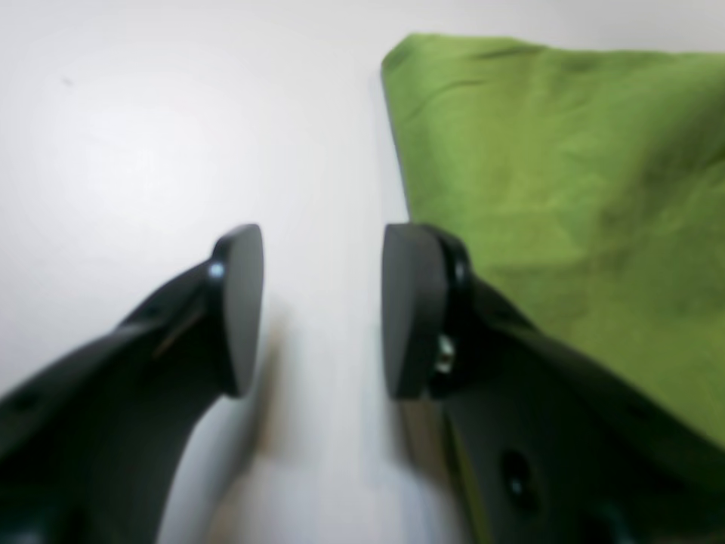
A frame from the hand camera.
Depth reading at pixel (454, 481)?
14.5 cm
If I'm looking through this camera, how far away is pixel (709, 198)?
19.0 cm
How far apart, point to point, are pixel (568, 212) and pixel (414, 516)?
12.3 cm
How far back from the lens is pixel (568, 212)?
16.3 cm
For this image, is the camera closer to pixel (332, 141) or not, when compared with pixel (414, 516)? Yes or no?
no
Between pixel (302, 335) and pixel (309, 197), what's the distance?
5.3 cm
